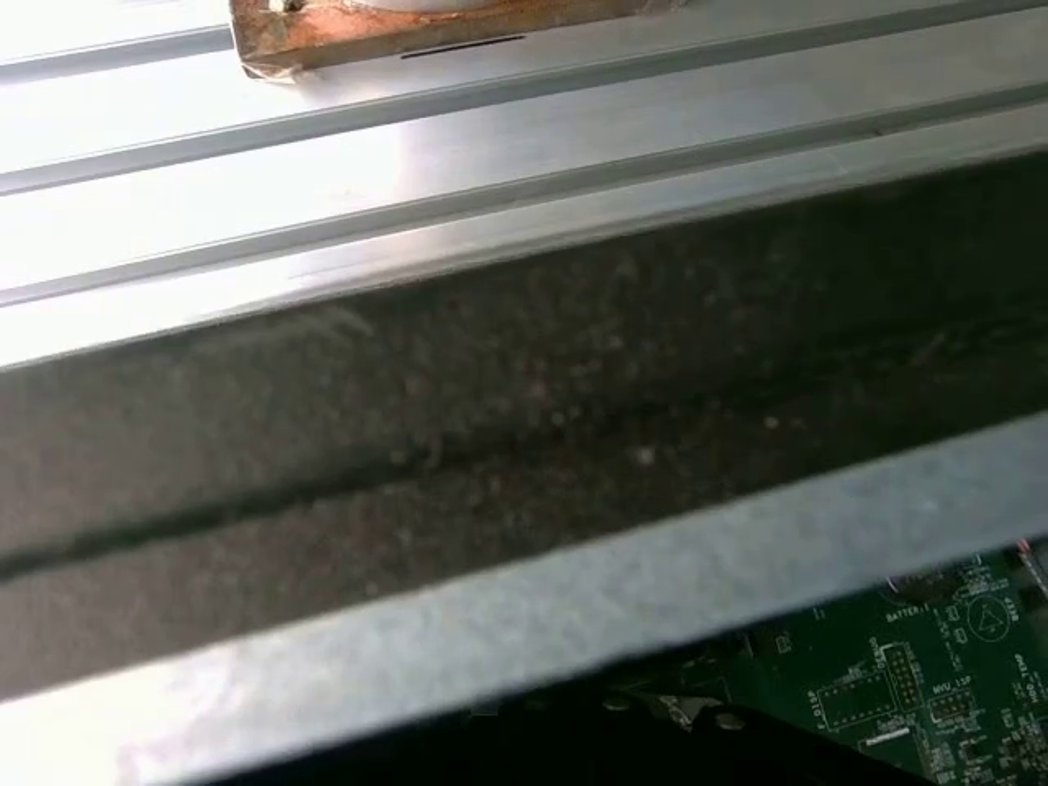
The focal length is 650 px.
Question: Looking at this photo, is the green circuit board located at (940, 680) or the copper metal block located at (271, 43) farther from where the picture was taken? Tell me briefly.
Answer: That would be the copper metal block.

